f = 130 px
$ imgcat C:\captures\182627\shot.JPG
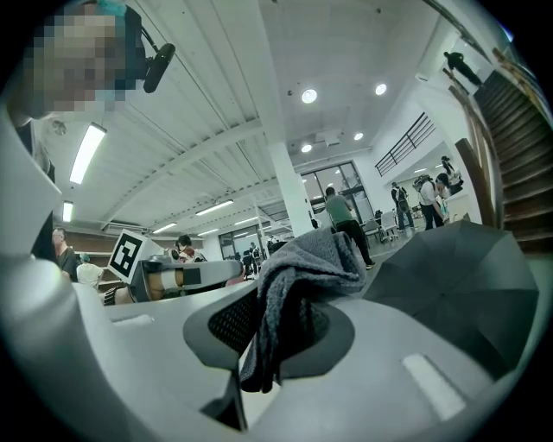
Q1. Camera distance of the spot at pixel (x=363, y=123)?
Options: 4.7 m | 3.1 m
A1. 4.7 m

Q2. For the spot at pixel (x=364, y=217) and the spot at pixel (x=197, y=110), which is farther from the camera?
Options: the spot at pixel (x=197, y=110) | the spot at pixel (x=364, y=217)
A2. the spot at pixel (x=364, y=217)

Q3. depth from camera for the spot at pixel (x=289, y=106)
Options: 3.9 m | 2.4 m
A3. 3.9 m

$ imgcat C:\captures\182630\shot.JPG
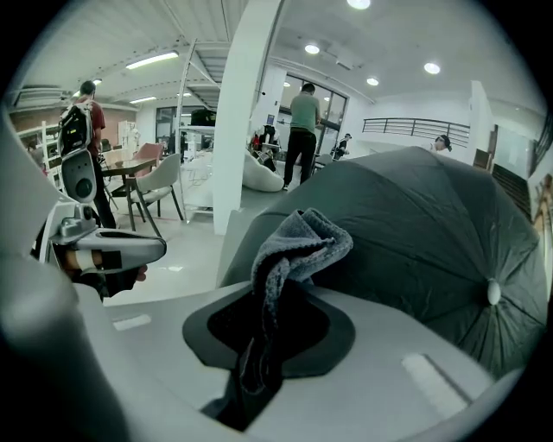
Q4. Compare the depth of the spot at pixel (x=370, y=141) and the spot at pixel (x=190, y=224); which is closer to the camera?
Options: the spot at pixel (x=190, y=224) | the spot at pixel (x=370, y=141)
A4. the spot at pixel (x=190, y=224)

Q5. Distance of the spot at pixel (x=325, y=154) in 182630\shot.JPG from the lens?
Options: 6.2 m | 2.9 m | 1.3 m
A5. 2.9 m

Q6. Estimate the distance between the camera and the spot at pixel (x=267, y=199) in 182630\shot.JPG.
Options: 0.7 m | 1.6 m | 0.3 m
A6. 1.6 m

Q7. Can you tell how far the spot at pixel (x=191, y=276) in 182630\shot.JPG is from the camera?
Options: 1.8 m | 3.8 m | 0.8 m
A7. 0.8 m

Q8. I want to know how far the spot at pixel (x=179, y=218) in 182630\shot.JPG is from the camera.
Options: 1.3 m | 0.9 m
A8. 1.3 m

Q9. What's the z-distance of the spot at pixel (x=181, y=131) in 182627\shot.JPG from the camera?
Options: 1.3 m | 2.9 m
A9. 1.3 m

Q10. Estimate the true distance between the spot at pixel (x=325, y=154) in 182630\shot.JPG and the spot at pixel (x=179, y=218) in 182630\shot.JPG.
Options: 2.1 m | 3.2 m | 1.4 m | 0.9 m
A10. 3.2 m

